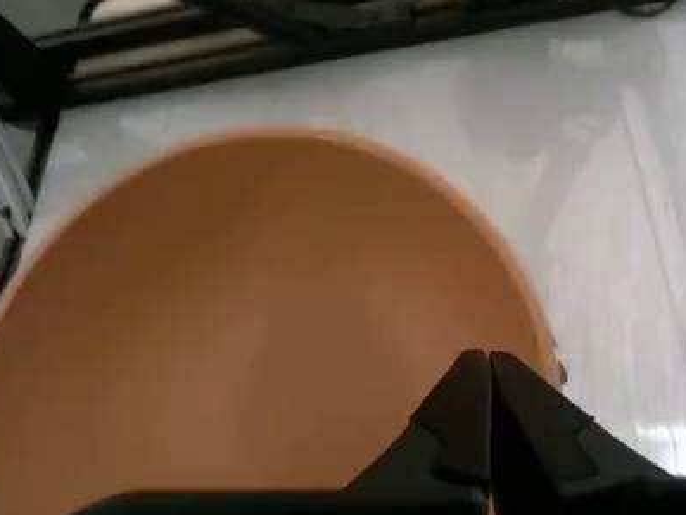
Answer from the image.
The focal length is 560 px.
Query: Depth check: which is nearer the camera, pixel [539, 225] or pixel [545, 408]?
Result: Pixel [545, 408].
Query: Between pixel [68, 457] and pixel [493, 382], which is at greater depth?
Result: Pixel [68, 457].
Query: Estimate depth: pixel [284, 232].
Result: 18.5 cm.
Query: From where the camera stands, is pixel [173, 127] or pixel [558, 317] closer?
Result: Pixel [558, 317].
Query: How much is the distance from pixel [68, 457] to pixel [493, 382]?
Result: 13.9 cm.
